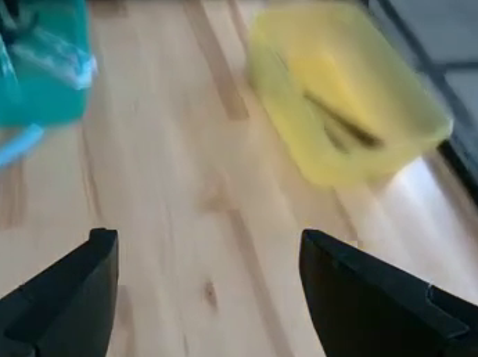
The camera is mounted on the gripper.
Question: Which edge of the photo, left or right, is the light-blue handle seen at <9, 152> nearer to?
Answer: Left.

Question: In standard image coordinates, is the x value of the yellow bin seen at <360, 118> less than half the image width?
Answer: No.

